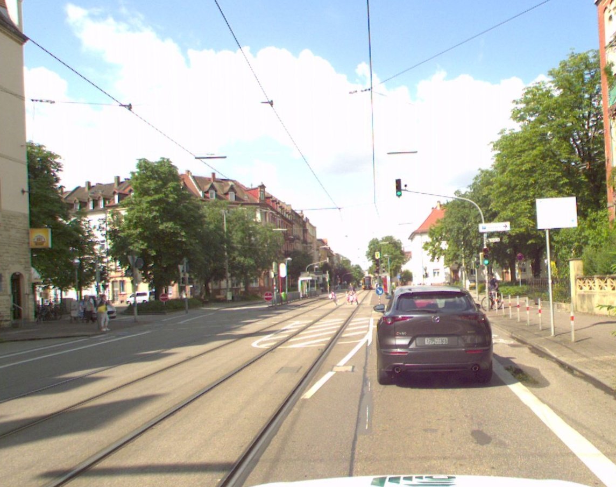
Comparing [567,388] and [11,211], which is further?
[11,211]

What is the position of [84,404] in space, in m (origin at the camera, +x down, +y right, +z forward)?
(2.27, -3.03, 7.97)

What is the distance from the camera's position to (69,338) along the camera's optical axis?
23738 mm

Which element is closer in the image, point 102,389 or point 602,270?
point 102,389

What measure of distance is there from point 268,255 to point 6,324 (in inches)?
1855

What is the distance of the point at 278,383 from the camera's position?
8.23 m

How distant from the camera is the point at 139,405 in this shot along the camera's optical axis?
749 cm

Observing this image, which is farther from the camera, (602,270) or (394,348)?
(602,270)

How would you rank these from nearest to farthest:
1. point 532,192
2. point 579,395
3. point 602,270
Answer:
point 579,395 → point 602,270 → point 532,192

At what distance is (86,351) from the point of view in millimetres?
17053

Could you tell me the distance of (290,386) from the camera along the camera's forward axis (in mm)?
8080

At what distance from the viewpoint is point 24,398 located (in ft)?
29.4

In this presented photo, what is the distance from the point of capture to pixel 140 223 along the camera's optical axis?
47122 millimetres

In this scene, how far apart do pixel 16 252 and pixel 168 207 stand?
18.4 metres

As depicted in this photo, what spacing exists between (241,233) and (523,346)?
54.9 meters

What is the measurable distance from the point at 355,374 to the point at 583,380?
12.3 ft

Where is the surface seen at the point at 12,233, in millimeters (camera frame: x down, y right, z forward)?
(-348, -14453, 30064)

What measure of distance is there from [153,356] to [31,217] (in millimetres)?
27567

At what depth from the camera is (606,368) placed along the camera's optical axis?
7951mm

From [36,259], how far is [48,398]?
30.5 m

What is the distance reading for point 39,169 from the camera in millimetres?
47020

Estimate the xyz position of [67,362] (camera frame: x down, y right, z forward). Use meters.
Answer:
(3.00, -5.80, 14.35)

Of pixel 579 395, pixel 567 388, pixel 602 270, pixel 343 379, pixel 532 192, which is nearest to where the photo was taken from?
pixel 579 395
